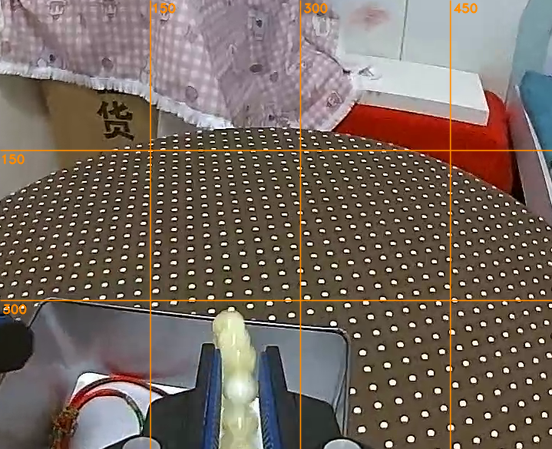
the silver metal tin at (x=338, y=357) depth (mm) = 196
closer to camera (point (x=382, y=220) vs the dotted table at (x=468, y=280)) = dotted table at (x=468, y=280)
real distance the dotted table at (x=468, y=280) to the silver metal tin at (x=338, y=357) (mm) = 150
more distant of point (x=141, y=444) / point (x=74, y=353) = point (x=74, y=353)
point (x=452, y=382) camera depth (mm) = 244
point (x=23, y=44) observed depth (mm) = 920
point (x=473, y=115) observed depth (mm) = 1197
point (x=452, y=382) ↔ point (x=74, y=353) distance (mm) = 208
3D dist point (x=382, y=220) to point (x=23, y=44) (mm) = 957
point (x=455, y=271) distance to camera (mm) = 311
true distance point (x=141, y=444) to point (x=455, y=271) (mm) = 282
